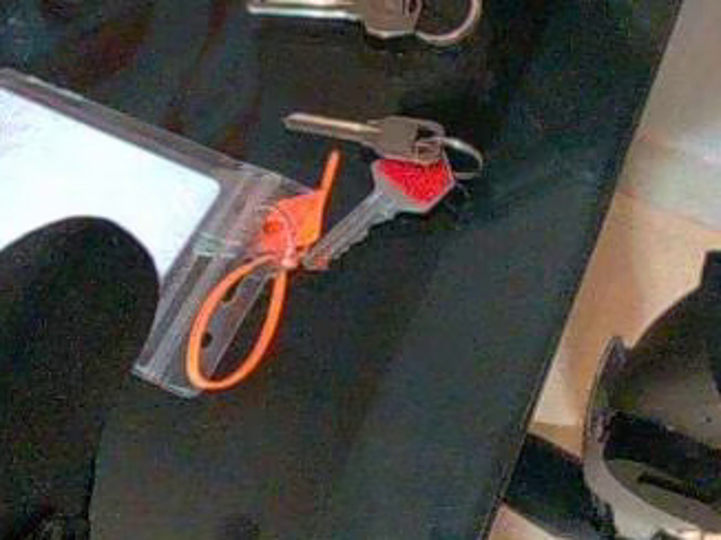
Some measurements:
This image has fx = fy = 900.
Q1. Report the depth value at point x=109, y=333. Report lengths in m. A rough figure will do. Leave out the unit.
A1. 0.09

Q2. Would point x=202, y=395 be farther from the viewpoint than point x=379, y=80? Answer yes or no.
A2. no

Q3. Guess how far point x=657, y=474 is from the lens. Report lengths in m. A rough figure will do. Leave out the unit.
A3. 0.48

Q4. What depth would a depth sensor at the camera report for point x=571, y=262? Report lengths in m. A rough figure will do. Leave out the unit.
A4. 0.26

